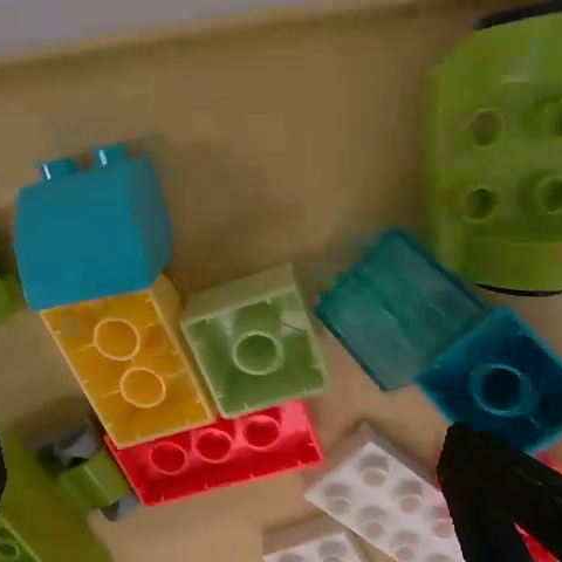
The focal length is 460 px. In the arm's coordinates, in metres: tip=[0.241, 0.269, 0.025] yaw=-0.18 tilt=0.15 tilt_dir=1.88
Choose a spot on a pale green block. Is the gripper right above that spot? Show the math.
Pale green block: pixel (258, 344)
Spot straight below the gripper: (231, 366)
Offset right in the picture: about 0.007 m
Offset up in the picture: about 0.005 m
Picture right, in the arm's axes = (cos(yaw), sin(yaw)) = (cos(-0.18), sin(-0.18)) = (0.984, -0.179)
Picture up, in the arm's axes = (-sin(yaw), cos(yaw)) = (0.179, 0.984)
Move = offset right * picture right + offset up * picture up = 0.007 * (0.984, -0.179) + 0.005 * (0.179, 0.984) = (0.008, 0.004) m
New position = tip + move = (0.241, 0.269) + (0.008, 0.004) = (0.249, 0.273) m
Length of the move = sqrt(0.008^2 + 0.004^2) = 0.009 m
Lined up (within 0.02 m)? 0.009 < 0.02, so yes
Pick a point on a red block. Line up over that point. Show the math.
Red block: pixel (217, 450)
Spot straight below the gripper: (231, 366)
Offset right in the picture: about -0.006 m
Offset up in the picture: about -0.039 m
Picture right, in the arm's axes = (cos(yaw), sin(yaw)) = (cos(-0.18), sin(-0.18)) = (0.984, -0.179)
Picture up, in the arm's axes = (-sin(yaw), cos(yaw)) = (0.179, 0.984)
Move = offset right * picture right + offset up * picture up = -0.006 * (0.984, -0.179) + (-0.039) * (0.179, 0.984) = (-0.013, -0.037) m
New position = tip + move = (0.241, 0.269) + (-0.013, -0.037) = (0.228, 0.232) m
Length of the move = sqrt((-0.013)^2 + (-0.037)^2) = 0.039 m
Lined up to begin with (within 0.02 m)? 0.039 >= 0.02, so no
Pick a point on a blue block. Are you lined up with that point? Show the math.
Blue block: pixel (88, 234)
Spot straight below the gripper: (231, 366)
Offset right in the picture: about -0.035 m
Offset up in the picture: about 0.039 m
Picture right, in the arm's axes = (cos(yaw), sin(yaw)) = (cos(-0.18), sin(-0.18)) = (0.984, -0.179)
Picture up, in the arm's axes = (-sin(yaw), cos(yaw)) = (0.179, 0.984)
Move = offset right * picture right + offset up * picture up = -0.035 * (0.984, -0.179) + 0.039 * (0.179, 0.984) = (-0.027, 0.045) m
New position = tip + move = (0.241, 0.269) + (-0.027, 0.045) = (0.214, 0.314) m
Length of the move = sqrt((-0.027)^2 + 0.045^2) = 0.052 m
Lined up (within 0.02 m)? 0.052 >= 0.02, so no
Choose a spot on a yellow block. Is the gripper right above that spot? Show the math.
Yellow block: pixel (118, 357)
Spot straight below the gripper: (231, 366)
Offset right in the picture: about -0.032 m
Offset up in the picture: about 0.003 m
Picture right, in the arm's axes = (cos(yaw), sin(yaw)) = (cos(-0.18), sin(-0.18)) = (0.984, -0.179)
Picture up, in the arm's axes = (-sin(yaw), cos(yaw)) = (0.179, 0.984)
Move = offset right * picture right + offset up * picture up = -0.032 * (0.984, -0.179) + 0.003 * (0.179, 0.984) = (-0.031, 0.009) m
New position = tip + move = (0.241, 0.269) + (-0.031, 0.009) = (0.210, 0.278) m
Length of the move = sqrt((-0.031)^2 + 0.009^2) = 0.032 m
Lined up (within 0.02 m)? 0.032 >= 0.02, so no
